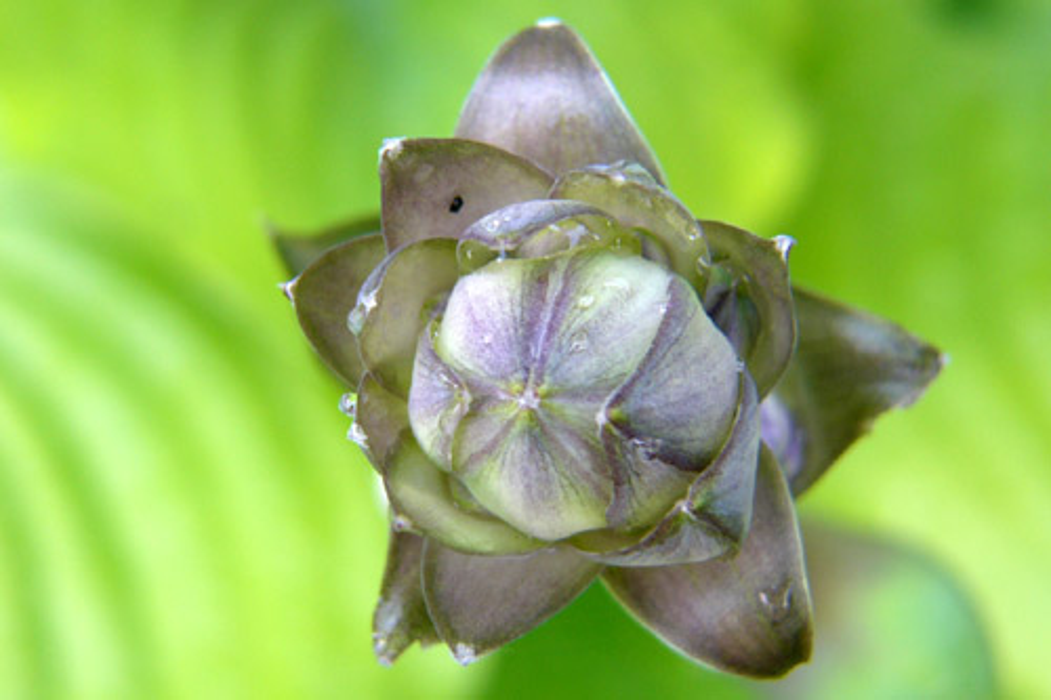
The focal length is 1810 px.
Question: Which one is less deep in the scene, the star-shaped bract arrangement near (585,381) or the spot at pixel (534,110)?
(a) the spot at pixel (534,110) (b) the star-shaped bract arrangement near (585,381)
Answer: (b)

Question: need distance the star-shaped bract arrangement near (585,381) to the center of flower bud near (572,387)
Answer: 0.1 centimetres

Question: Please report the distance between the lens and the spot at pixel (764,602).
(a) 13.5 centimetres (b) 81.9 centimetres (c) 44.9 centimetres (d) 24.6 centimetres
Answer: (a)

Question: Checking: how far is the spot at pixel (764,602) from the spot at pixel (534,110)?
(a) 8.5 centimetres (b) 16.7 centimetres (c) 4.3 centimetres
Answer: (c)

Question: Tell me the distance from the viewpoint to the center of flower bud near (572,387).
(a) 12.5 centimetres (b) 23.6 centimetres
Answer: (a)

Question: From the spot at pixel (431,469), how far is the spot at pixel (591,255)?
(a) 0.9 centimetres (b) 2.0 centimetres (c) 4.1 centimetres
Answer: (b)

